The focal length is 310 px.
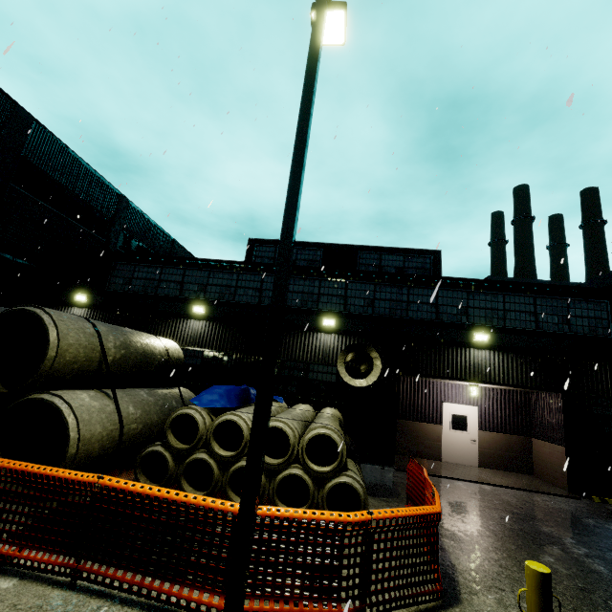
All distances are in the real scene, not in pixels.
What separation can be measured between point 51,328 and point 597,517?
596 inches

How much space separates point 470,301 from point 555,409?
512cm

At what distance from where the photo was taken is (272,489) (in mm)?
6770

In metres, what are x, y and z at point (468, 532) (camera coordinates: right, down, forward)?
(3.61, 5.03, 6.81)

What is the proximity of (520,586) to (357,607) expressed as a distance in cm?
331

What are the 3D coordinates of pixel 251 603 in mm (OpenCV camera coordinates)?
(-635, 3441, 3535)

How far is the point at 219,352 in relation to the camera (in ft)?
44.7

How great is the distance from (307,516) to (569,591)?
496cm

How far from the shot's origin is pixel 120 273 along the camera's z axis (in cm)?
1515

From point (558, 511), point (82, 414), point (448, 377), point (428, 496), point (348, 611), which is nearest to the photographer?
point (348, 611)

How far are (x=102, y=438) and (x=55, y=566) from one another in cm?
274

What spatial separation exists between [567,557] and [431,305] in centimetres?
859

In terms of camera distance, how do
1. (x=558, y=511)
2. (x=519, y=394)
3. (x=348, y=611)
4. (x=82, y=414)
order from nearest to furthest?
(x=348, y=611), (x=82, y=414), (x=558, y=511), (x=519, y=394)

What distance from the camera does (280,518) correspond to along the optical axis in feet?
12.3

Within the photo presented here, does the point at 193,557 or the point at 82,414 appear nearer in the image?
the point at 193,557

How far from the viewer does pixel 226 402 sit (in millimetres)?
8188

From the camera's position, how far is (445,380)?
39.6 feet

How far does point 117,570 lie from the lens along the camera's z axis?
12.4 ft

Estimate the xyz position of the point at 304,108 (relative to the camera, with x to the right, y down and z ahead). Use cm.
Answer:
(-2, -296, 459)

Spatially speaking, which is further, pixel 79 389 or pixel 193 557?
pixel 79 389

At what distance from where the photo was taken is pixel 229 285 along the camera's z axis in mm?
14359

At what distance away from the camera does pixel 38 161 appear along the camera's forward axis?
17.8 metres

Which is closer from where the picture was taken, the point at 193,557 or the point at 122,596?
the point at 122,596
